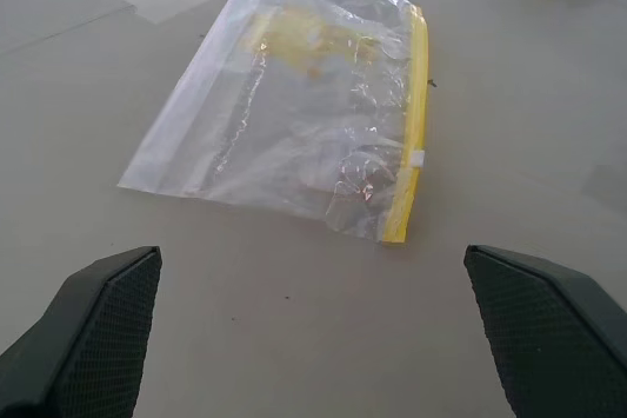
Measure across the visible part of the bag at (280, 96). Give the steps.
True size ≈ 14.3 cm
Endpoints: (182, 76), (425, 127)
Size in the image = sqrt((425 - 182)^2 + (127 - 76)^2) = 248 px
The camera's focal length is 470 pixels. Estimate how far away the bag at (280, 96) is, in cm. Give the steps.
Distance from the camera = focal length * true size / size in the image = 470 * 14.3 / 248 = 27.1 cm
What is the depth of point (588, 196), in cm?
23.1
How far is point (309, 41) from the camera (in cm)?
30.3
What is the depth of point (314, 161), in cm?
23.3
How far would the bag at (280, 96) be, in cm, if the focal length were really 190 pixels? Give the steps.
Distance from the camera = focal length * true size / size in the image = 190 * 14.3 / 248 = 11.0 cm
